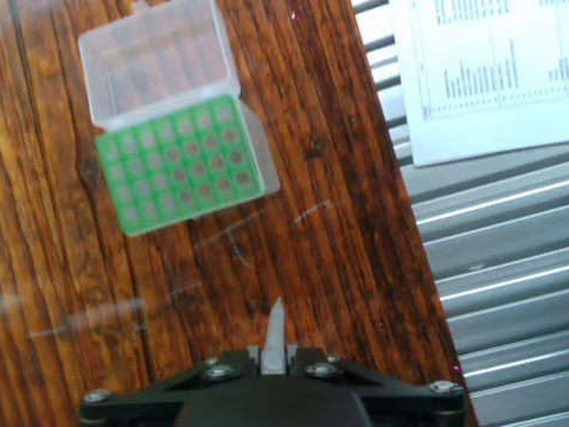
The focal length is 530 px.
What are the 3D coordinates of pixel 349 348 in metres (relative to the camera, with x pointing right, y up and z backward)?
(0.067, -0.140, -0.560)

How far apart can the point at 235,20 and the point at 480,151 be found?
0.283 meters

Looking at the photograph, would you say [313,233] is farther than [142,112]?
Yes

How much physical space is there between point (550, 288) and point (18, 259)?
1.865 ft

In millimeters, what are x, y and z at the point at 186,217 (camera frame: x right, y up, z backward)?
(-81, -3, -442)

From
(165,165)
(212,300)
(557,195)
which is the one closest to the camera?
(165,165)

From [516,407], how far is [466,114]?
0.975 ft

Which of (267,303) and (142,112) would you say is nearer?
(142,112)

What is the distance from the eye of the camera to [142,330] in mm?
591

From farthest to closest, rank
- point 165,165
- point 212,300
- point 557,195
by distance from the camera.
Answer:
1. point 212,300
2. point 557,195
3. point 165,165

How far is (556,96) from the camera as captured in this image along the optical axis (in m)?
0.517

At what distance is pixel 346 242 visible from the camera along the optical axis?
21.83 inches

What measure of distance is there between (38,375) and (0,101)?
0.312 m

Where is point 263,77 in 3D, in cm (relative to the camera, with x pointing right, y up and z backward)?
(-2.2, 14.2, -55.7)

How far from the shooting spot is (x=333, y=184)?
1.815 feet

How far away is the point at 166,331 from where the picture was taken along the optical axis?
58.7cm

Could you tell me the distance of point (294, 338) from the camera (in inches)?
22.34

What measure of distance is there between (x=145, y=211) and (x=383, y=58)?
0.282 metres

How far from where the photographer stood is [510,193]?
0.531 meters

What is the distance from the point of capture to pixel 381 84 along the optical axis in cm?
54.2

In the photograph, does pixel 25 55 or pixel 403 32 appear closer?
pixel 403 32

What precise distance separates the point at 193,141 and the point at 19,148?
0.280 meters

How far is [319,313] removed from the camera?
56.3cm
